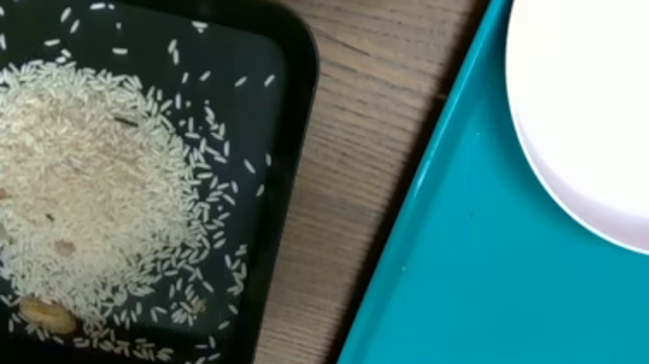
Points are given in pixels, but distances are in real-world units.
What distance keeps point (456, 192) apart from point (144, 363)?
174 millimetres

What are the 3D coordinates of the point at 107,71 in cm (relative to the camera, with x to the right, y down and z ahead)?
(-9.6, -4.9, 24.4)

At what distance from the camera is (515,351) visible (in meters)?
0.29

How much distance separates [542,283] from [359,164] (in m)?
0.11

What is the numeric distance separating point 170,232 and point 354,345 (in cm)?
10.5

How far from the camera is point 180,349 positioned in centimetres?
26.9

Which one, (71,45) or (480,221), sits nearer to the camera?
(71,45)

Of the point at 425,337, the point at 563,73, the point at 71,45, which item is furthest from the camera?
the point at 425,337

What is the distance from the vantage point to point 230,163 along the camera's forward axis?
257mm

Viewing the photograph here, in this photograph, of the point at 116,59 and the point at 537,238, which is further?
the point at 537,238

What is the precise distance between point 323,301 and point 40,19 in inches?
7.15

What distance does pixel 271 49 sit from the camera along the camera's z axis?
25.0 centimetres

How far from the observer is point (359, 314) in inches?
10.48

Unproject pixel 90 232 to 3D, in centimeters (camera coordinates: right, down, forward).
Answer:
(-10.8, 2.3, 25.1)

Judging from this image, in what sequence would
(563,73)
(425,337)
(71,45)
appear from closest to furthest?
(71,45)
(563,73)
(425,337)

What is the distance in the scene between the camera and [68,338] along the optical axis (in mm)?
262

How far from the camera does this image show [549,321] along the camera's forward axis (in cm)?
28.7

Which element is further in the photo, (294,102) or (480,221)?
(480,221)

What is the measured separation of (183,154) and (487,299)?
16.4 cm

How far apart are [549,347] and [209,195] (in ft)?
0.62

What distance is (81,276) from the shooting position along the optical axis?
0.841 ft

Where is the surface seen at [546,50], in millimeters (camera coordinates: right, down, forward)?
(96, -57, 258)

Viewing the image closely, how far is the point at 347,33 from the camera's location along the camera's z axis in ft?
0.84
